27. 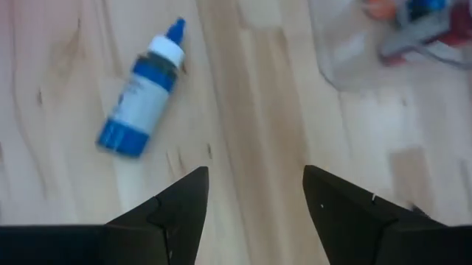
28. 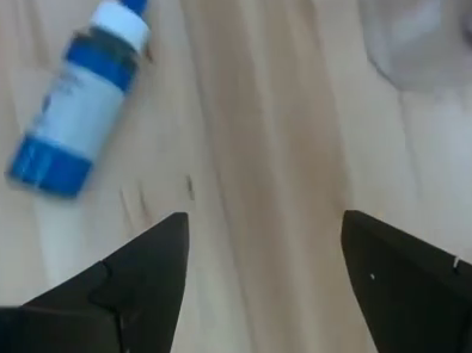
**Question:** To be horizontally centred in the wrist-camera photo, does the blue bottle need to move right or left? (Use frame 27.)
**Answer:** Right

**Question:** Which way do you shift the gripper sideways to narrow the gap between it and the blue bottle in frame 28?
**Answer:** Left

